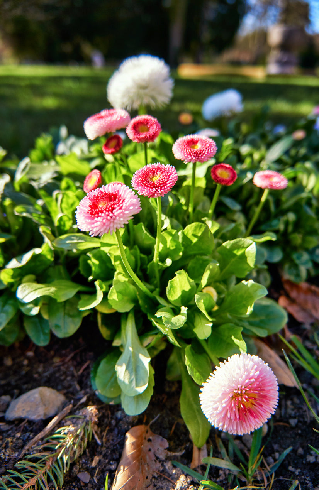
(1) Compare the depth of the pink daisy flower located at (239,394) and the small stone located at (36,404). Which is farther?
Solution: small stone
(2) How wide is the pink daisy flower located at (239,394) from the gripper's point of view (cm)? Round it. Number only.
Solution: 4
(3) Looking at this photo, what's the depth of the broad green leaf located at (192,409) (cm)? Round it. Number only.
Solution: 27
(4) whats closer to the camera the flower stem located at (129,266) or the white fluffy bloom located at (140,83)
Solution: flower stem
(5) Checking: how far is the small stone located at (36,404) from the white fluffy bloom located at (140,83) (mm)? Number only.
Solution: 249
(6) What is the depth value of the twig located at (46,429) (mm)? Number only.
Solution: 260
